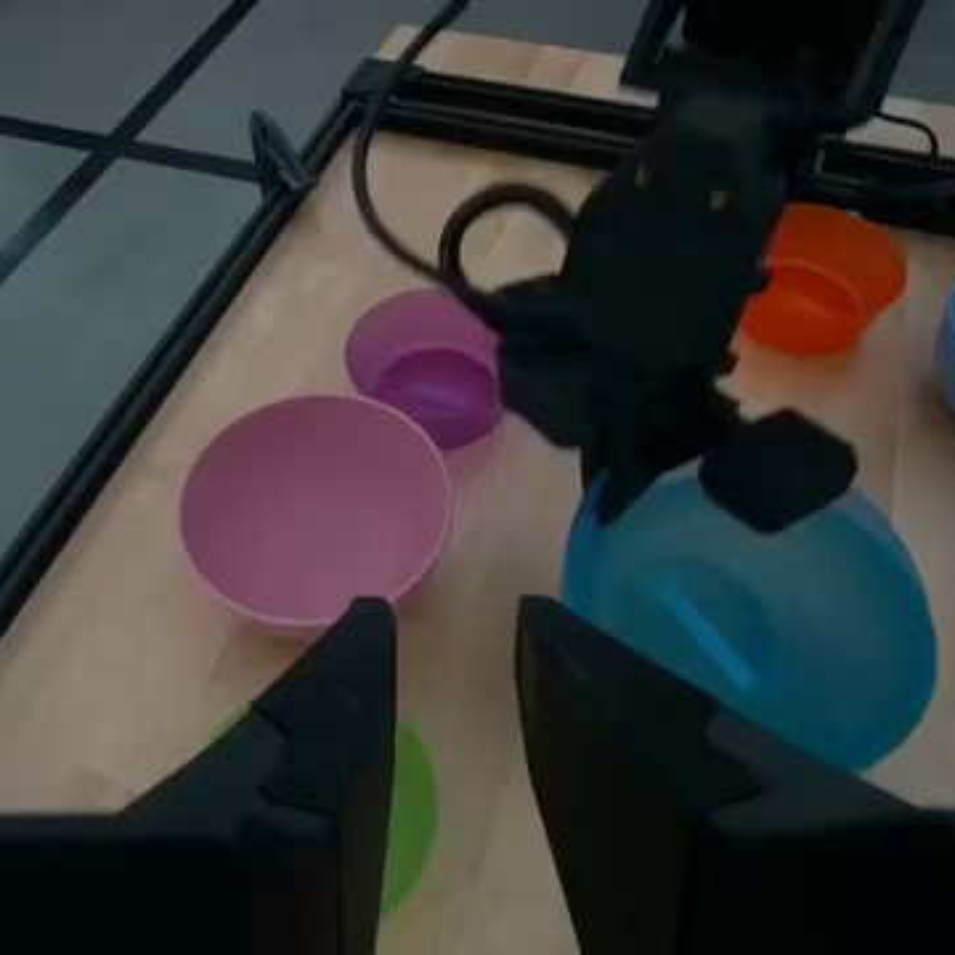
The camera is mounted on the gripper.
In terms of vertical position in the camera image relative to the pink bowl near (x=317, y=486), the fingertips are further down.
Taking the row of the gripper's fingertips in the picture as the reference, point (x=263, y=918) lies below it.
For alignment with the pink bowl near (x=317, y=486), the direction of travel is left.
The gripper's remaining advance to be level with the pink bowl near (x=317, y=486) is 39.6 cm.
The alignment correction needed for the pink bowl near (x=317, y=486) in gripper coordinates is 5.4 cm left and 12.4 cm down.
